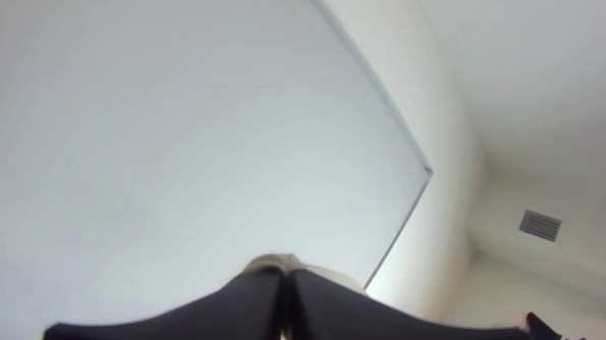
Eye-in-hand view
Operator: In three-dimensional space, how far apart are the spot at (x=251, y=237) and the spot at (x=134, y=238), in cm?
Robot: 32.4
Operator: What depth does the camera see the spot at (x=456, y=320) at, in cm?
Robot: 193.1
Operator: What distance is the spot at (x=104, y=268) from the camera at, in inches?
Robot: 27.4
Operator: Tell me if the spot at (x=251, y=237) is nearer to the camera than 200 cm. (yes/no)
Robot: Yes
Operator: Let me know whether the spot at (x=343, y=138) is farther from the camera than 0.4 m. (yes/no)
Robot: Yes
